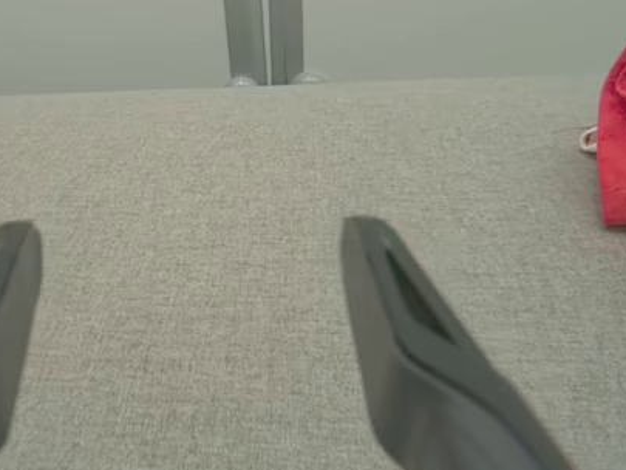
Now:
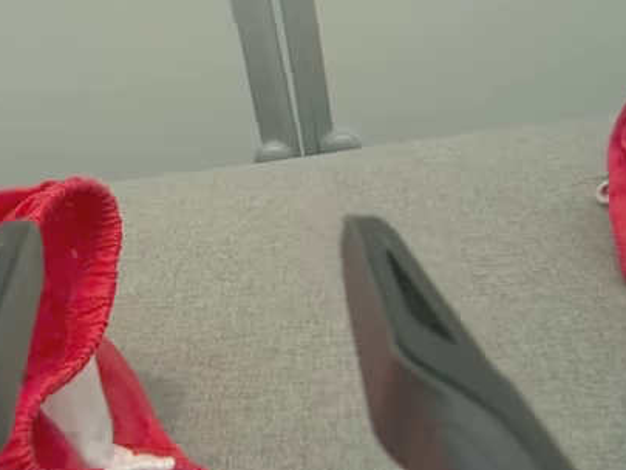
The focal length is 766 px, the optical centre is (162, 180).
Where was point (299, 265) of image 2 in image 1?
[273, 183]
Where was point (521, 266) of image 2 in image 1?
[500, 203]
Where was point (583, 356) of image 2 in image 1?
[559, 292]
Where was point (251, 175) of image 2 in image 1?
[225, 97]
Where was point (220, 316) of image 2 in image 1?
[189, 226]
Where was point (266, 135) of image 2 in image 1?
[235, 68]
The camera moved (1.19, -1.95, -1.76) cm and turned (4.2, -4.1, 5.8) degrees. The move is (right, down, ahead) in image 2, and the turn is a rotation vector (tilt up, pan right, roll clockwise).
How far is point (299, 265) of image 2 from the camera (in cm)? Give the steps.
Match in image 1: (273, 183)
Lens distortion: small
Corrected for the turn = (273, 183) rotated by (-4.2, 4.1, -5.8) degrees = (333, 225)
Disparity in y = 225 - 265 = -40 px
Pixels from centre = 225 - 180 = 45 px
Depth = (focal length * move down - pixels from centre * move ahead) / disparity = (766 * (-1.95) - 45 * (-1.76)) / (-40) = (-1493.7 - (-79.2)) / (-40) = -1414.5 / (-40) = 35.4 cm
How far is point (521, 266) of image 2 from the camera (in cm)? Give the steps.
Match in image 1: (500, 203)
Lens distortion: small
Corrected for the turn = (500, 203) rotated by (-4.2, 4.1, -5.8) degrees = (572, 223)
Disparity in x = 572 - 521 = 51 px
Pixels from centre = 572 - 162 = 410 px
Depth = (focal length * move right - pixels from centre * move ahead) / disparity = (766 * 1.19 - 410 * (-1.76)) / 51 = (911.54 - (-721.6)) / 51 = 1633.14 / 51 = 32.0 cm
